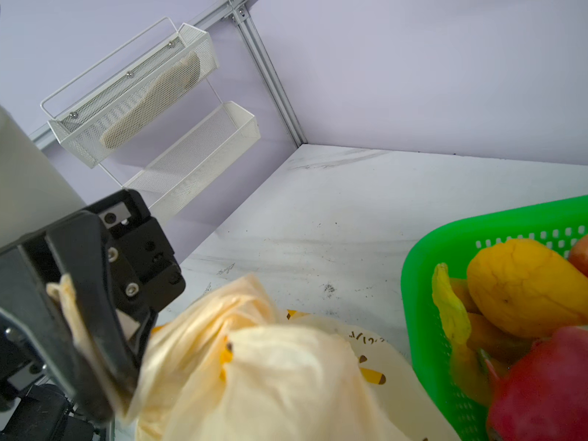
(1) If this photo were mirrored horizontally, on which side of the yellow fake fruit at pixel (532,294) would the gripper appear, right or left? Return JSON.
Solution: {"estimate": "right"}
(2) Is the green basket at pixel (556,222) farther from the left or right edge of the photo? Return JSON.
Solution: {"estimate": "left"}
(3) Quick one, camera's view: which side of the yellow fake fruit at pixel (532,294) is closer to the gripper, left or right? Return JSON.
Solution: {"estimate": "left"}
